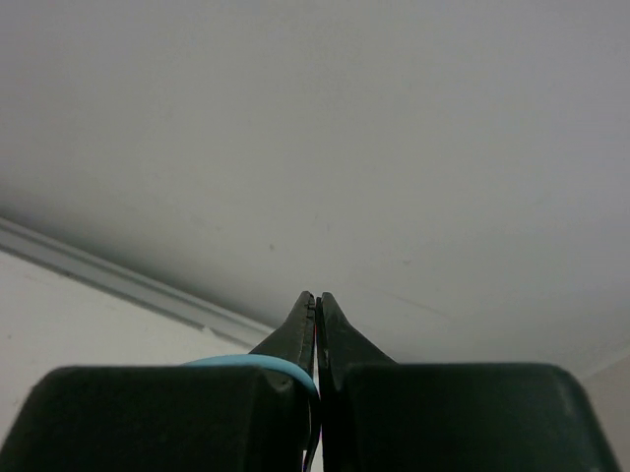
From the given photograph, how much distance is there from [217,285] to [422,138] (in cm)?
38.4

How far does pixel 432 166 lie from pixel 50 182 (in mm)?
500

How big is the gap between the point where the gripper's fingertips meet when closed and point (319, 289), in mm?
419

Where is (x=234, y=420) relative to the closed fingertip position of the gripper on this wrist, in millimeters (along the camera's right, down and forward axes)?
(-5, -8, -117)

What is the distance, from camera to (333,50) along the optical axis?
1.126 feet

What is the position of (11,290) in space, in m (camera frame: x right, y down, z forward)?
(-0.401, 0.068, 0.498)

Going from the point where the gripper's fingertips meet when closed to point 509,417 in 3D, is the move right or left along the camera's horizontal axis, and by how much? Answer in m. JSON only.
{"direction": "right", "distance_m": 0.017}

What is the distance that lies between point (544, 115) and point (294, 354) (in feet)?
1.177

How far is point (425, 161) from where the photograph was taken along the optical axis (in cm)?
39.7

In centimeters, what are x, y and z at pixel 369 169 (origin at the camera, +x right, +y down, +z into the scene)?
(5.3, -7.4, 41.6)

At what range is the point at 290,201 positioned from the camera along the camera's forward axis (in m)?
0.466

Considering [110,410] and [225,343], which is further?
[225,343]

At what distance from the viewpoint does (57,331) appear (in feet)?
1.601

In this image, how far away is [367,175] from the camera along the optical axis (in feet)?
1.383

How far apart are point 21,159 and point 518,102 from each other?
1.952ft

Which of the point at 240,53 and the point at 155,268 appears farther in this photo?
the point at 155,268

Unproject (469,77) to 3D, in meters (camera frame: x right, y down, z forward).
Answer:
(0.130, -0.141, 0.335)

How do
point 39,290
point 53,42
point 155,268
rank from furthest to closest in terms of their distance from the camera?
point 155,268
point 39,290
point 53,42

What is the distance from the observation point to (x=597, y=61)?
1.013 ft

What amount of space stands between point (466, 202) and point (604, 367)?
0.354 meters

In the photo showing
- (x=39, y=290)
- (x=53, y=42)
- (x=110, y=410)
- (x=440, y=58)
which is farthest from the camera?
(x=39, y=290)

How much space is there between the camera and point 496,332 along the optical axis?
551 millimetres

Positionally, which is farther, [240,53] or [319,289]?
[319,289]

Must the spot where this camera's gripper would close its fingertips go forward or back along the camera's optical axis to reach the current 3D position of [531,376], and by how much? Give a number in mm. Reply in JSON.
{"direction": "back", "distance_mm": 115}

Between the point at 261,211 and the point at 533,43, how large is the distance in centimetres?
32.7

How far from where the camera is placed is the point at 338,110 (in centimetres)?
37.9

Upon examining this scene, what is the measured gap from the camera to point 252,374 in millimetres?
36
